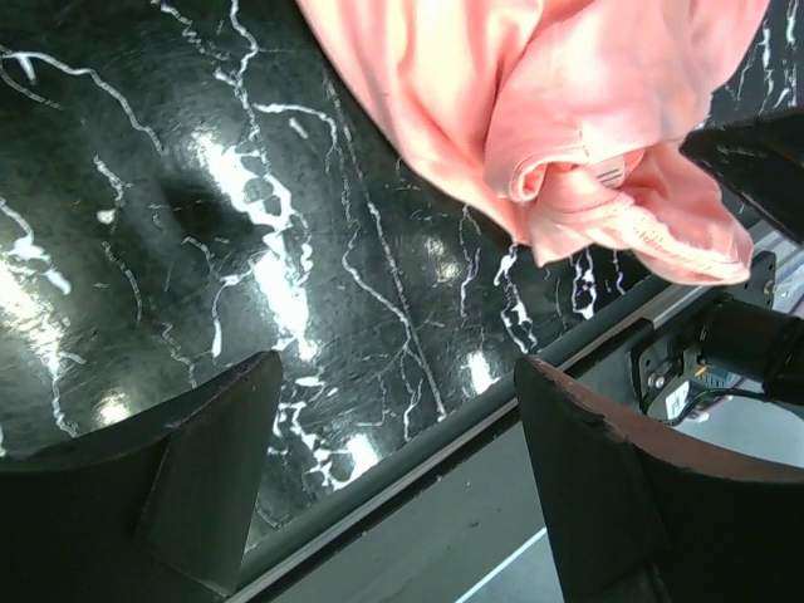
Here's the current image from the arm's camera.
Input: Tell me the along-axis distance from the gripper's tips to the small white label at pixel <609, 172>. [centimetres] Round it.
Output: Estimated 13 cm.
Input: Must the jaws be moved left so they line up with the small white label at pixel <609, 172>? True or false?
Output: False
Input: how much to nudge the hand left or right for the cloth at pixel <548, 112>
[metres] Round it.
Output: Best guess: 0.07 m right.
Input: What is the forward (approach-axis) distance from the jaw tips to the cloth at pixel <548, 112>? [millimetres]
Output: 126 mm or so.
